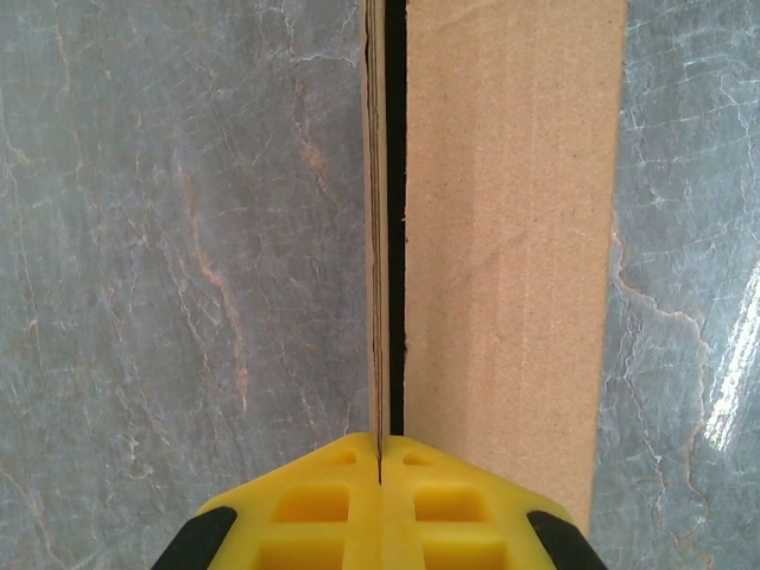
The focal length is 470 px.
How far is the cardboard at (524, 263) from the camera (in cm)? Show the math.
True size ≈ 4.6 cm
Edge pixels: (407, 262), (605, 264)
Size in pixels = √((605 - 407)² + (264 - 262)²) = 198 px
Depth = focal length × true size / size in pixels = 470 × 4.6 / 198 = 10.9 cm
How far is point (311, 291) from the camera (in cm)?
31.1
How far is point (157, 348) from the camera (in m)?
0.358
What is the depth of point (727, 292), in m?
0.239
